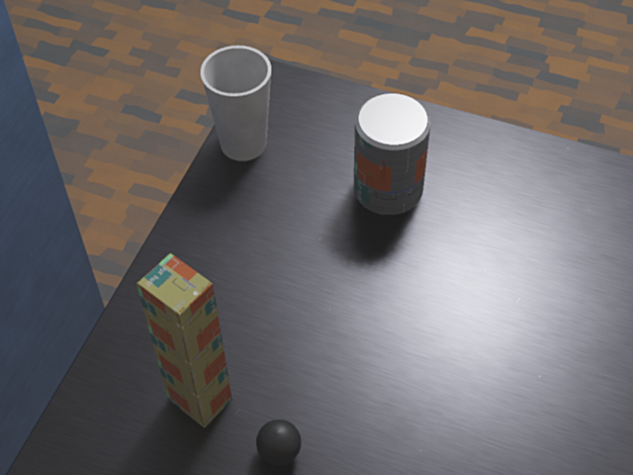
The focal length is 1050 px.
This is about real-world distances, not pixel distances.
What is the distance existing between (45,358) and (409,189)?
0.930 meters

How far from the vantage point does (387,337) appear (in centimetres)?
100.1

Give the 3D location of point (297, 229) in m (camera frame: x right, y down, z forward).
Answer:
(-0.020, -0.009, 1.080)

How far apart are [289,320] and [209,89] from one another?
0.244 m

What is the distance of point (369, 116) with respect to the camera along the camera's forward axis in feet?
3.355

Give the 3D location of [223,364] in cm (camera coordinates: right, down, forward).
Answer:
(-8.1, 11.0, 90.6)

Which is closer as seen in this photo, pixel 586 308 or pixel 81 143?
pixel 586 308

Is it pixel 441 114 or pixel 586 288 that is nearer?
pixel 586 288

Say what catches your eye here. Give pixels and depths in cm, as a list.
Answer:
- box (186, 338): 82.4 cm
- cup (239, 110): 105.9 cm

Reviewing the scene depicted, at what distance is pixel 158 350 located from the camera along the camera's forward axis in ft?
2.909

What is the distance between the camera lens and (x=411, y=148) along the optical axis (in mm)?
1007

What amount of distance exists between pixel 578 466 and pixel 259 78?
50.1cm

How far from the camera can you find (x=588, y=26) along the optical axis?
8.396ft

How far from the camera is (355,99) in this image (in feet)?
3.895

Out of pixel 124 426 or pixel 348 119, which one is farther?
pixel 348 119

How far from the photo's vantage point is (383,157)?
1013 mm

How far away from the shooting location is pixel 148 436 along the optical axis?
94.4cm

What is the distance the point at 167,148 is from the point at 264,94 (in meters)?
1.312
